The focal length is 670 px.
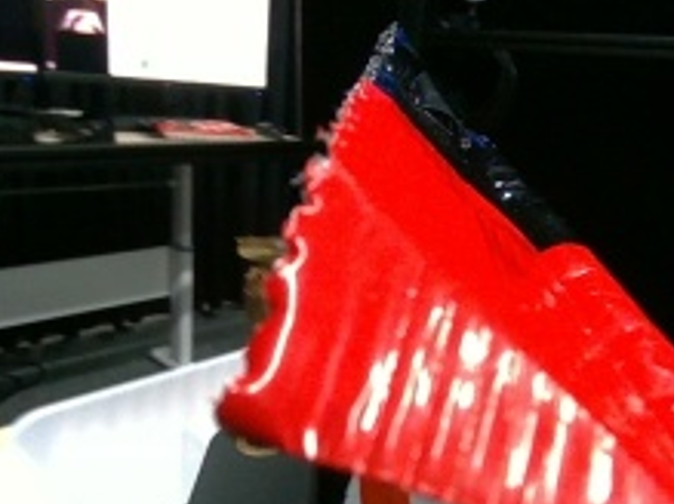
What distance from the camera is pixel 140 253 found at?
1.871 meters

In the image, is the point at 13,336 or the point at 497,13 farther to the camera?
the point at 13,336

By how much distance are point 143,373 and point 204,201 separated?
0.660 metres

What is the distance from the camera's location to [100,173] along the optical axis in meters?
1.798

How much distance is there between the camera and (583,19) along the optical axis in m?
1.393

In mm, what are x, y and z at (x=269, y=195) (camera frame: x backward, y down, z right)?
(-2531, -210, -253)

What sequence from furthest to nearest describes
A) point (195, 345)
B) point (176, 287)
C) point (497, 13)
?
point (195, 345)
point (176, 287)
point (497, 13)

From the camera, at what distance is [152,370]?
6.573ft

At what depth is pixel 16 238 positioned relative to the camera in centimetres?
170.2

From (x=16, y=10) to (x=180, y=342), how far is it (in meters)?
0.964

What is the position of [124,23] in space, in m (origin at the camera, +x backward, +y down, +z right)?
(-1.681, -0.562, -0.522)

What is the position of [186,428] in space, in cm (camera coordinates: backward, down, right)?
(-35.4, 9.5, -8.1)

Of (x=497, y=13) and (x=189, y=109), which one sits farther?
(x=189, y=109)

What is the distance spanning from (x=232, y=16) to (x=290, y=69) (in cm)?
24.8

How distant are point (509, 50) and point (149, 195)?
1.037 meters

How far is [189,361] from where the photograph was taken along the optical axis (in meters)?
2.016

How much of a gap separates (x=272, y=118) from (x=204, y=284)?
697 millimetres

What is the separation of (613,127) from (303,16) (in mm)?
742

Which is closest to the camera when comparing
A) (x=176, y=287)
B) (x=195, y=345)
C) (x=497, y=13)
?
(x=497, y=13)

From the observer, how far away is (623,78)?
1.346m

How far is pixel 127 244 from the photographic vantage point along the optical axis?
1.903 metres

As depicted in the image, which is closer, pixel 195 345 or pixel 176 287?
pixel 176 287

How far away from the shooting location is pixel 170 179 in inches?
74.54
